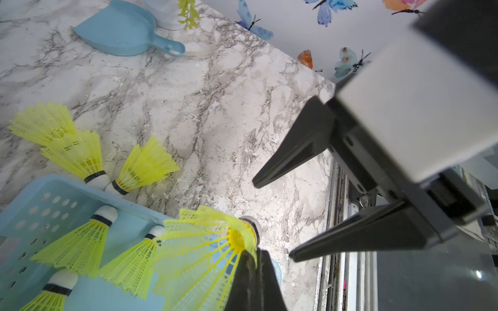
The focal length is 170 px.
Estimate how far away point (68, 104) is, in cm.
29.2
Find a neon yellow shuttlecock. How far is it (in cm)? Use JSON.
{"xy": [44, 122], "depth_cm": 24.0}
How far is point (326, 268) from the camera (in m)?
0.338
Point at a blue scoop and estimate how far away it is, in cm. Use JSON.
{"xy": [118, 30], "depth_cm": 36.8}
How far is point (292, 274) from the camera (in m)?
0.313
